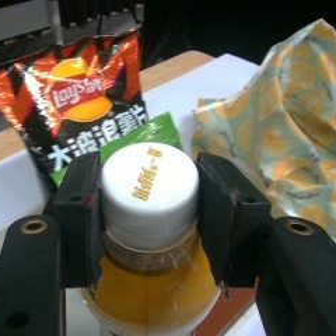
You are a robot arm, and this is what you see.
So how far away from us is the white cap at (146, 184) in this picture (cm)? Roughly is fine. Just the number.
9

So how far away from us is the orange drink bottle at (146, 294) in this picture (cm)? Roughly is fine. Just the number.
10

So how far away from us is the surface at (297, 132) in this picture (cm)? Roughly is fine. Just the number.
31

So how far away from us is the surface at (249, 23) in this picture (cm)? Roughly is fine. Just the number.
141

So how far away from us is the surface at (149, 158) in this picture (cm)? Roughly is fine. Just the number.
10

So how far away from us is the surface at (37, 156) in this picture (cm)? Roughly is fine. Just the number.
22

